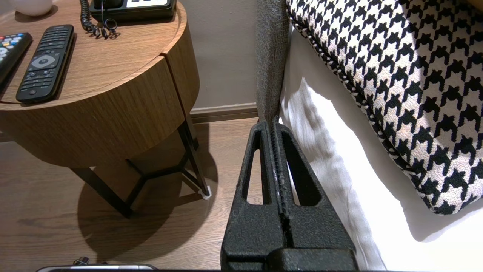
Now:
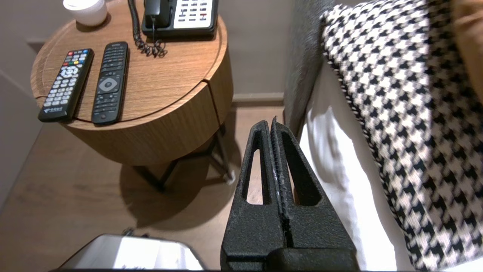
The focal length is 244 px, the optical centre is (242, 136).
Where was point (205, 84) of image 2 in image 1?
[162, 57]
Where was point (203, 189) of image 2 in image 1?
[176, 209]
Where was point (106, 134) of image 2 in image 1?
[38, 117]
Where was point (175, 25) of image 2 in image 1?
[128, 5]
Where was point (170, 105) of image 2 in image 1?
[121, 79]
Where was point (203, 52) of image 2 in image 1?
[160, 32]
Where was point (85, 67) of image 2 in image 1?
[17, 49]
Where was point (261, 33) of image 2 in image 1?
[226, 32]
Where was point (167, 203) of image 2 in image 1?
[134, 229]
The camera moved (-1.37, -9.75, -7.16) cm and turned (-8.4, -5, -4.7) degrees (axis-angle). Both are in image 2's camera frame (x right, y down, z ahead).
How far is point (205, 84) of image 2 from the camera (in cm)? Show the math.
Match in image 1: (162, 57)
Lens distortion: small
Corrected for the turn = (162, 57) rotated by (8.4, 5, 4.7) degrees = (189, 12)
Parallax in y = 12 − 84 = -72 px
Pixels from centre = 12 − 136 = -124 px
Depth = (focal length × move down − pixels from centre × move ahead) / parallax = (244 × (-9.75) − (-124) × (-7.16)) / (-72) = (-2379 − 887.84) / (-72) = -3266.84 / (-72) = 45.4 cm
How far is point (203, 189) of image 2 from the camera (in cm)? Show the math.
Match in image 1: (176, 209)
Lens distortion: small
Corrected for the turn = (176, 209) rotated by (8.4, 5, 4.7) degrees = (196, 166)
Parallax in y = 166 − 189 = -23 px
Pixels from centre = 166 − 136 = 30 px
Depth = (focal length × move down − pixels from centre × move ahead) / parallax = (244 × (-9.75) − 30 × (-7.16)) / (-23) = (-2379 − (-214.8)) / (-23) = -2164.2 / (-23) = 94.1 cm
